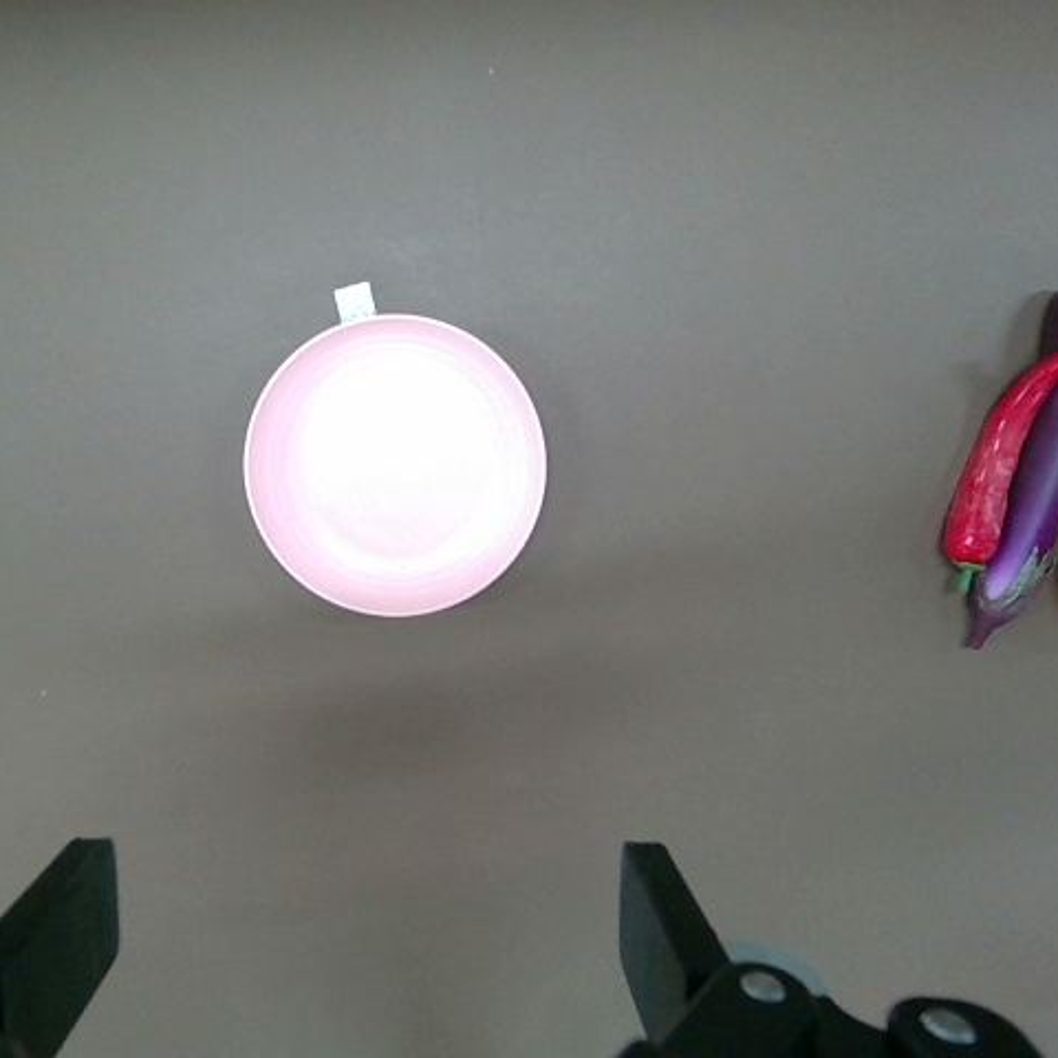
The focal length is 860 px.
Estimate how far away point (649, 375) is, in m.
0.577
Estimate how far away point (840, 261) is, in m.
0.566
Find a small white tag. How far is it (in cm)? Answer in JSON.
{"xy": [353, 298], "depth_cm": 56.9}
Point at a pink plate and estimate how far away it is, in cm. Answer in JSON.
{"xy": [397, 450], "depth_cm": 57.9}
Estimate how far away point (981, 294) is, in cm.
56.9
